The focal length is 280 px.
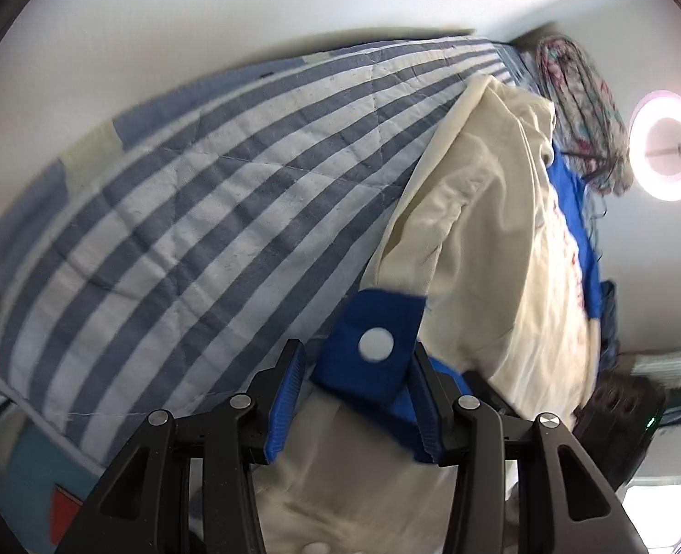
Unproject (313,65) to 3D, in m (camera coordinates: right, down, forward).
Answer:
(-0.019, -0.138, 0.146)

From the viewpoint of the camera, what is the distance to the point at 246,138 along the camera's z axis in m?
0.12

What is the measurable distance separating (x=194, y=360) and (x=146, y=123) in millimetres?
113

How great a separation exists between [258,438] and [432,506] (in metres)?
0.17

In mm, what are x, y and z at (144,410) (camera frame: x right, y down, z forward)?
(-82, 55, 86)

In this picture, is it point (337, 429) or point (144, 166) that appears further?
point (337, 429)

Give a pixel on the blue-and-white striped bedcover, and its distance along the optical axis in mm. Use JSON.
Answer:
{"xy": [203, 207], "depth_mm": 110}

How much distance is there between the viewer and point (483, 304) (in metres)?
0.16

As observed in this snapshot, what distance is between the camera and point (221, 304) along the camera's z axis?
110 mm

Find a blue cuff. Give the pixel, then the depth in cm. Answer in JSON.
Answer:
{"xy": [374, 349], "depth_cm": 11.4}

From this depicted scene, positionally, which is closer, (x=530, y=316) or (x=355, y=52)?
(x=355, y=52)

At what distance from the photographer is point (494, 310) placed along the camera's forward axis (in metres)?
0.16

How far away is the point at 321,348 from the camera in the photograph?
0.13 metres

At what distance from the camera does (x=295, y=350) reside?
0.346 ft

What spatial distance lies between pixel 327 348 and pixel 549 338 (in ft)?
1.00

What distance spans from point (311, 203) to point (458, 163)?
0.350 ft

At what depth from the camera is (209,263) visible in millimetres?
109

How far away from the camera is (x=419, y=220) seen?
0.14m

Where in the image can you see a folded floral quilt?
(580, 101)

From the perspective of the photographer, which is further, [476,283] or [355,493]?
[476,283]

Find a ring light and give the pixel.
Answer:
[667, 152]
